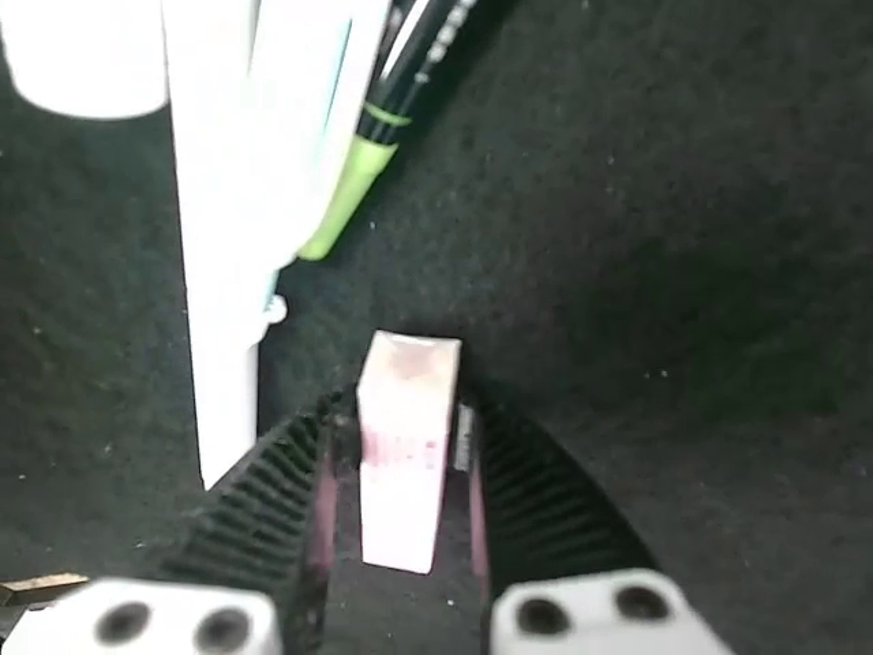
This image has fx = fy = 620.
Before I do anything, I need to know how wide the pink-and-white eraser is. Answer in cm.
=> 1.7 cm
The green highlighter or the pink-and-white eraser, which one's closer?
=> The green highlighter
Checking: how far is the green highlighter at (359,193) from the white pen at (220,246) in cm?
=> 2.7 cm
